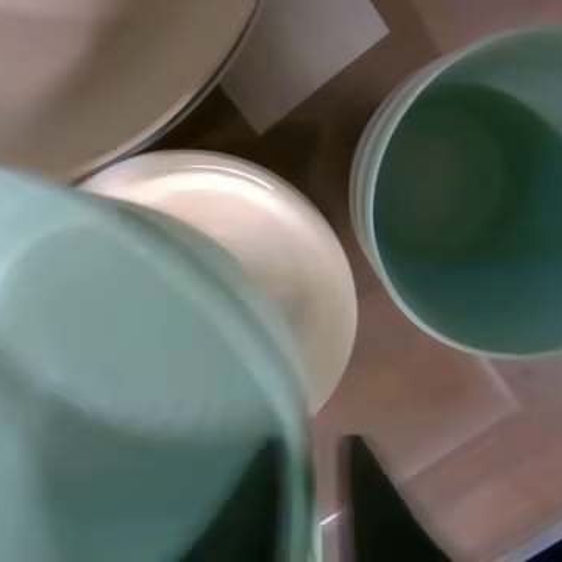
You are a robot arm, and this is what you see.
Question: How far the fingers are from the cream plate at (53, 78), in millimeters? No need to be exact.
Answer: 170 mm

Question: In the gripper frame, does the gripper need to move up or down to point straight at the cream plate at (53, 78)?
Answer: up

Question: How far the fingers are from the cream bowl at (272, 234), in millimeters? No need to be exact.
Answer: 122 mm

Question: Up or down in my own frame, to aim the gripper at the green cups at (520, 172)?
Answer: up

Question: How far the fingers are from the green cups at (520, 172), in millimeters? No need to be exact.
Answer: 135 mm

